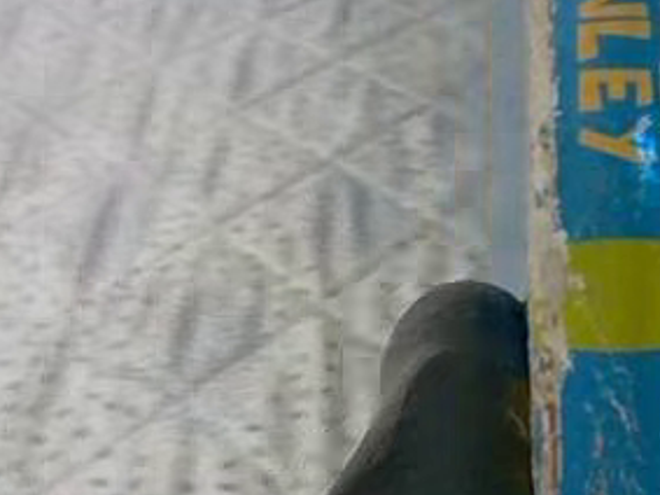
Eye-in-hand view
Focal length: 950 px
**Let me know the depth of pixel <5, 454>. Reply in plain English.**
I'd estimate 505 mm.

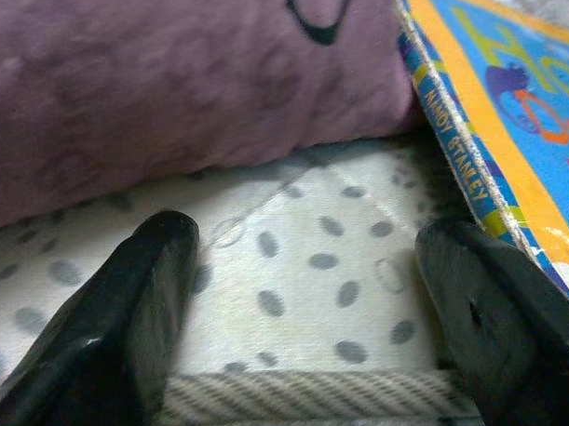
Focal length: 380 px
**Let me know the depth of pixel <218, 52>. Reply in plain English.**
I'd estimate 78 mm.

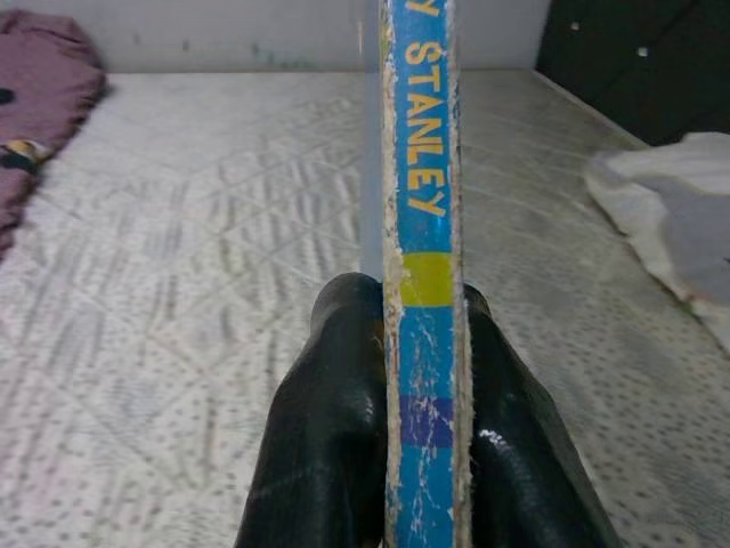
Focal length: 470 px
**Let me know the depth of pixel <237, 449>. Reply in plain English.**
I'd estimate 441 mm.

